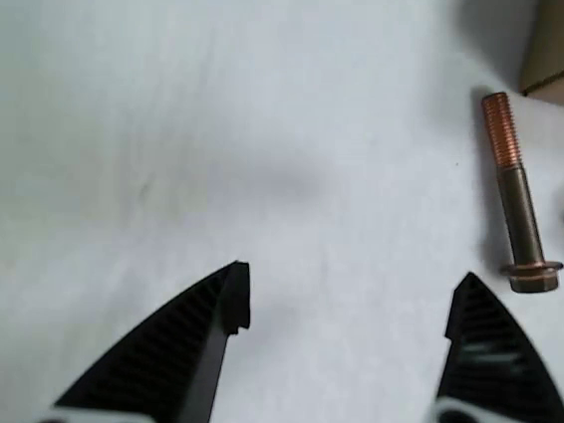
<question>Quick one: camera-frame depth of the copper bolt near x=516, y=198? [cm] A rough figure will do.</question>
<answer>16</answer>
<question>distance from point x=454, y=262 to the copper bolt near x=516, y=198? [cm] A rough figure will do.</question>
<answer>3</answer>
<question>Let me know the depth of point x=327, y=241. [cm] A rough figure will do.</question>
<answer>17</answer>
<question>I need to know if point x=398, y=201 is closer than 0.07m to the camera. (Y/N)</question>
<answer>N</answer>
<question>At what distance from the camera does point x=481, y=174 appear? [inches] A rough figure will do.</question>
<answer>7</answer>
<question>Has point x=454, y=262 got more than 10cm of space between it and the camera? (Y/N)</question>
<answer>Y</answer>
